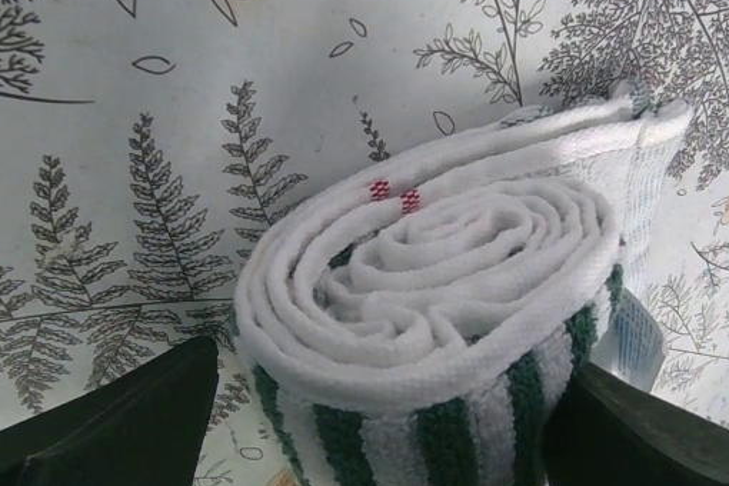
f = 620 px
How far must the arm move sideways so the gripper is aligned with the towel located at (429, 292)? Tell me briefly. Roughly 1.2 cm to the right for the towel located at (429, 292).
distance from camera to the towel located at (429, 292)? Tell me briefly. It's about 11.5 cm away.
